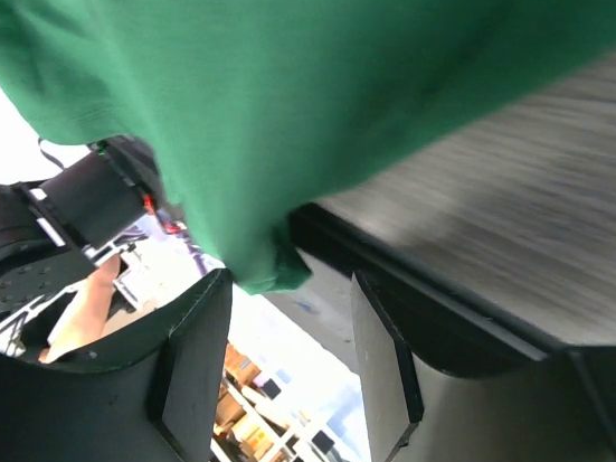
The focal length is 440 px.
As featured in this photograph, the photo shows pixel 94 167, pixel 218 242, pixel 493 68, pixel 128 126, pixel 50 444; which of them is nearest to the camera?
pixel 50 444

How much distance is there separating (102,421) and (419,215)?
83 millimetres

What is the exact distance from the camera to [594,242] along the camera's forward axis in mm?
77

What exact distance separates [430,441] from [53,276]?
294 mm

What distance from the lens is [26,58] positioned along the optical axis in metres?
0.19

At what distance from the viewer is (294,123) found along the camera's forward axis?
0.289ft

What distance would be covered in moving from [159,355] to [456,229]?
0.07m

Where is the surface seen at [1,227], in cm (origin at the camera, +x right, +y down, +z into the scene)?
(-19.0, -0.2, 26.4)

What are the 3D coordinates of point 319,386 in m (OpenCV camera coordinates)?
(0.010, 0.143, 0.404)

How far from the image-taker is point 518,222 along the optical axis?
0.286 ft

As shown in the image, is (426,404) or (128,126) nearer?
(426,404)

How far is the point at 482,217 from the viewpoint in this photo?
9.4 centimetres

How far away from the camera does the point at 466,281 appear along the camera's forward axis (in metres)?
0.12

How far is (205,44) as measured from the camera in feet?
0.27

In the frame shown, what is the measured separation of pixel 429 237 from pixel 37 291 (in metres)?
0.28

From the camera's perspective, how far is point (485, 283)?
11.0 cm

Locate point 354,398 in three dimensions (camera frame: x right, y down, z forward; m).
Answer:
(0.034, 0.122, 0.320)

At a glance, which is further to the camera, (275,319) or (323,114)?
(275,319)

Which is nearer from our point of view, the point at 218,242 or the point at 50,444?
the point at 50,444

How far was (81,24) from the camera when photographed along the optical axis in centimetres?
17.5

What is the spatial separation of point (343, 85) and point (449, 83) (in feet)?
0.06

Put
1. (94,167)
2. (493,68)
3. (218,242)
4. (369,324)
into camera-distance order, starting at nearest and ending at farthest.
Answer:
1. (493,68)
2. (369,324)
3. (218,242)
4. (94,167)
